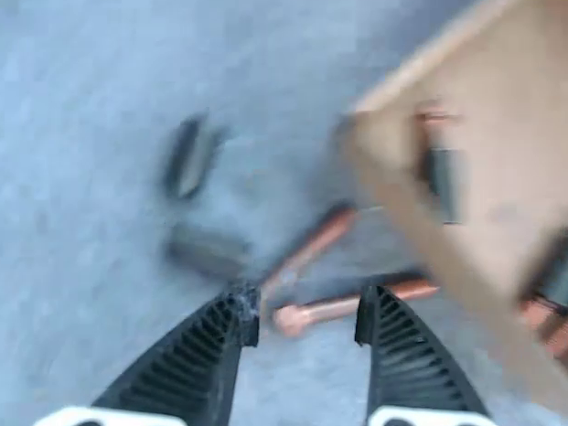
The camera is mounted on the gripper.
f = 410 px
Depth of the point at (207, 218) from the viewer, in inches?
around 7.5 inches
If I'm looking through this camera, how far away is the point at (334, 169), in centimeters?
around 19.8 centimeters
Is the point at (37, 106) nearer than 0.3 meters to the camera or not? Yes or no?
yes
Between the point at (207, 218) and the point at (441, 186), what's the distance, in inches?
around 4.2 inches
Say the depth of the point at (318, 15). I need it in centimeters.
around 20.9 centimeters
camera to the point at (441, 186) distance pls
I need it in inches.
around 7.2 inches
